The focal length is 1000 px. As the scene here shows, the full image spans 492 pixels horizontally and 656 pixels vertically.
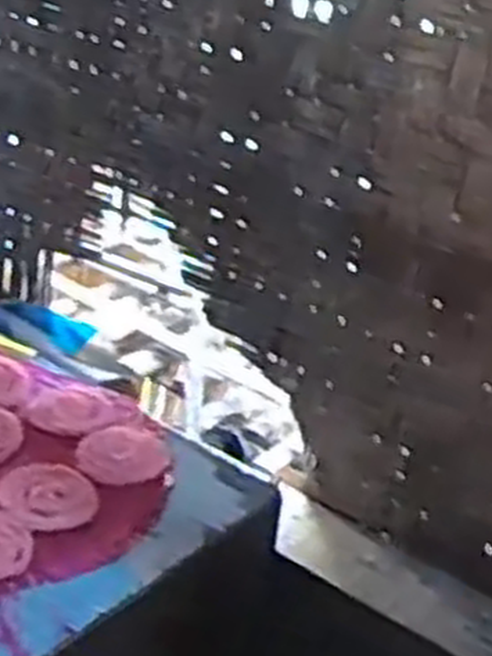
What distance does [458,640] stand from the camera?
3.324 ft

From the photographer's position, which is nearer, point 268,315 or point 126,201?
point 268,315

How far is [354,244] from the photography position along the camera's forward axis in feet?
3.421

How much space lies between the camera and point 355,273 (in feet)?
3.462

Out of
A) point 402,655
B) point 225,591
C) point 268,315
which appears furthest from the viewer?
point 268,315

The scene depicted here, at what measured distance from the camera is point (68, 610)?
2.349ft

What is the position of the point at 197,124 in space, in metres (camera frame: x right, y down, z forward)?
(-0.055, -0.232, 1.127)

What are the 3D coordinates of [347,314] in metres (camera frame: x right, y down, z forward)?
(0.106, -0.016, 1.078)

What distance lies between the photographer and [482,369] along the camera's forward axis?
98.5 centimetres

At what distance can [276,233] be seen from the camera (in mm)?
1104

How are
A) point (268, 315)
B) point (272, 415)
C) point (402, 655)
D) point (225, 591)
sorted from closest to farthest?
point (225, 591)
point (402, 655)
point (268, 315)
point (272, 415)

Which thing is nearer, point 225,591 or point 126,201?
point 225,591

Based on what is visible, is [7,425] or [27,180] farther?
[27,180]

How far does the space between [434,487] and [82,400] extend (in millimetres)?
370

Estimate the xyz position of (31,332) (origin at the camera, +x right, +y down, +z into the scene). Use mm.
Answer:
(-295, 5, 1375)

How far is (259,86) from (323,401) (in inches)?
13.81

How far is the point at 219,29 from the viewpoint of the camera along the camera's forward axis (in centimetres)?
106.0

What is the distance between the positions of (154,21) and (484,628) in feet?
2.353

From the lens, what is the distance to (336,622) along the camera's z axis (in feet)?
3.258

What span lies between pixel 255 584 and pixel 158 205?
0.473 metres

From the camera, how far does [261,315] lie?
3.732ft

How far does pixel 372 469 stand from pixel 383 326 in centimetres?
16.2

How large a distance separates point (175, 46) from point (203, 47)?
41 millimetres
